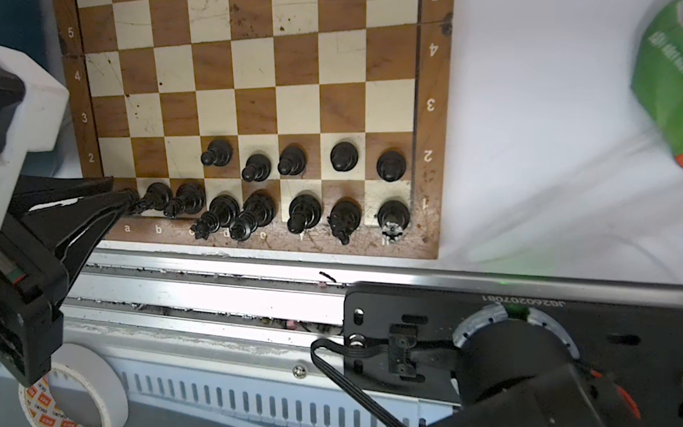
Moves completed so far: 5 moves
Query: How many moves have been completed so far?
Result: 5 moves
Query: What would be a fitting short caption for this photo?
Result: Robot gripper beside a chessboard
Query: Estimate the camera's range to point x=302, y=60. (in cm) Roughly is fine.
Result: 24 cm
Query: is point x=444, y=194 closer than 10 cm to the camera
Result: no
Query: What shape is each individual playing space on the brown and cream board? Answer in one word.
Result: Square
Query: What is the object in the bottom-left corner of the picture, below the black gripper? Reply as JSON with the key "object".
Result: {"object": "roll of tape"}
